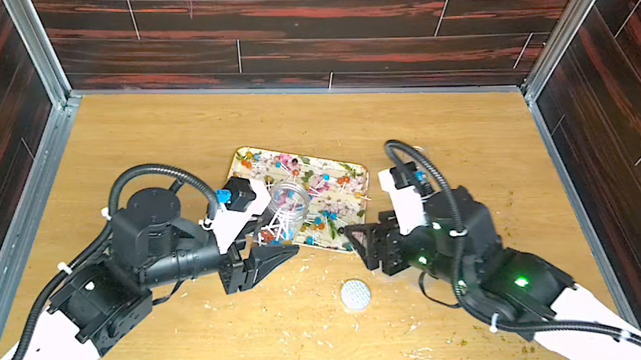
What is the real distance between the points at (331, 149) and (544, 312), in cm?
64.6
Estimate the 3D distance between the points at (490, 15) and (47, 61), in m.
1.010
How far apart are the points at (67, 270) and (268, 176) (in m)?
0.554
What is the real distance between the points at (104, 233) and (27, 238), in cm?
56.4
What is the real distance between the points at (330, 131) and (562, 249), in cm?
52.6
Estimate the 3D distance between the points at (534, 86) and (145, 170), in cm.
109.1
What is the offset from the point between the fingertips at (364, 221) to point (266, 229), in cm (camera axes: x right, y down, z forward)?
-14.9, -0.9, -12.0
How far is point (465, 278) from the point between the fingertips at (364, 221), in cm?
21.5
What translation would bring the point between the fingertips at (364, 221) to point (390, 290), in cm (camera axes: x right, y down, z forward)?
7.6, 15.3, 14.8
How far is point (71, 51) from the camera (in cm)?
115.3
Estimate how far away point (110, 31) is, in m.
1.092
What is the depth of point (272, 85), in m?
1.261
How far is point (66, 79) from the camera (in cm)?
123.1
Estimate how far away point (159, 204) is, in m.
0.528
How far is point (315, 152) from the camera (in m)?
1.100
